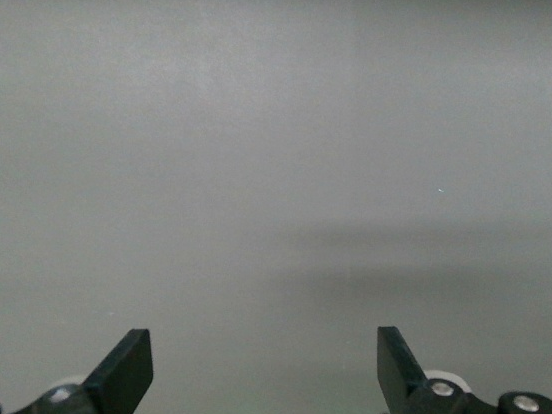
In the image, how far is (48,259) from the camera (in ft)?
2.023

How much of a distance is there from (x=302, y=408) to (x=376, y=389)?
130 mm

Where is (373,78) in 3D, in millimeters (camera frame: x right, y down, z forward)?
(140, -184, 550)

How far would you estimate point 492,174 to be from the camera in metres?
0.572

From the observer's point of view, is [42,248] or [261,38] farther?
[42,248]

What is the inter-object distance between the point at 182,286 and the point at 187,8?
1.347 ft

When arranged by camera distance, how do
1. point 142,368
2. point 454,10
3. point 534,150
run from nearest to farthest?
point 142,368
point 454,10
point 534,150

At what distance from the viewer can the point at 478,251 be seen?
0.596 m

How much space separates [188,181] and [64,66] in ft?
0.777

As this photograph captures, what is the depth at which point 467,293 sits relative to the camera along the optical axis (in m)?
0.610

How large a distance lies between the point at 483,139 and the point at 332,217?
0.252 m

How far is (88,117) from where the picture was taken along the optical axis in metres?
0.572

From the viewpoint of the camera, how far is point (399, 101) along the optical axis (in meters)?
0.555

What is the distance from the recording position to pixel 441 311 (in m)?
0.617

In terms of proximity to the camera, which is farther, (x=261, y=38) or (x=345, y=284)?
(x=345, y=284)

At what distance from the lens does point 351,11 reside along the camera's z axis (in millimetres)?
533

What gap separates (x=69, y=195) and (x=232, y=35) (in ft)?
1.117

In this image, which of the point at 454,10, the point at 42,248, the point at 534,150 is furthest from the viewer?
the point at 42,248

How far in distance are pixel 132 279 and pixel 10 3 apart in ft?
1.398

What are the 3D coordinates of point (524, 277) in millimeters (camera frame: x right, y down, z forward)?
(398, 113, 602)

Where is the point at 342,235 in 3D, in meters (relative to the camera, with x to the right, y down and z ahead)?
(0.103, 0.044, 0.596)

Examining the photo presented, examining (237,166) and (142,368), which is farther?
(237,166)

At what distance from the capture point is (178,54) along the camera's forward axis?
551 millimetres
